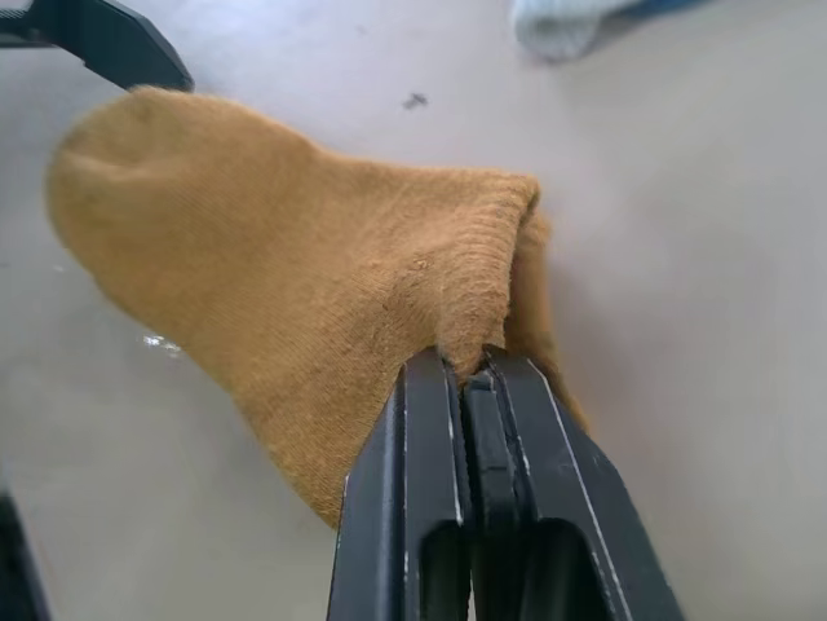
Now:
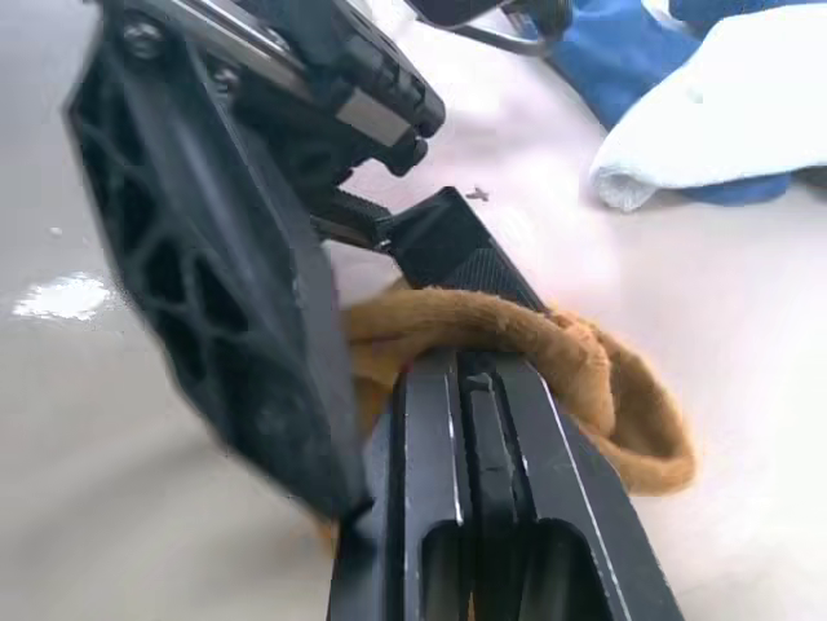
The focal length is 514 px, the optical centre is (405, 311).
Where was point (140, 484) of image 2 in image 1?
[171, 447]
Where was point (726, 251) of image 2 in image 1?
[693, 59]
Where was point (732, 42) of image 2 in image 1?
out of view
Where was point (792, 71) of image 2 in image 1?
out of view
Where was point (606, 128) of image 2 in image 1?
out of view
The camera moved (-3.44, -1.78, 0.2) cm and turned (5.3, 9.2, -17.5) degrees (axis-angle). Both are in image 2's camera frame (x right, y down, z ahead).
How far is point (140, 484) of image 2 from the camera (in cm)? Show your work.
Same point in image 1: (171, 447)
Lens distortion: small
Without the rotation = (171, 447) rotated by (-5.3, -9.2, 17.5) degrees = (13, 414)
Shift in x = 13 - 140 = -127 px
Pixels from centre = 13 - 405 = -392 px
Depth = (focal length × move right - pixels from centre × move ahead) / shift = (514 × (-3.44) - (-392) × 0.2) / (-127) = (-1768.16 - (-78.4)) / (-127) = -1689.76 / (-127) = 13.3 cm
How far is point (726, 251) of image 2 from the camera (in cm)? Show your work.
Same point in image 1: (693, 59)
Lens distortion: small
Without the rotation = (693, 59) rotated by (-5.3, -9.2, 17.5) degrees = (634, 206)
Shift in x = 634 - 726 = -92 px
Pixels from centre = 634 - 405 = 229 px
Depth = (focal length × move right - pixels from centre × move ahead) / shift = (514 × (-3.44) - 229 × 0.2) / (-92) = (-1768.16 - 45.8) / (-92) = -1813.96 / (-92) = 19.7 cm
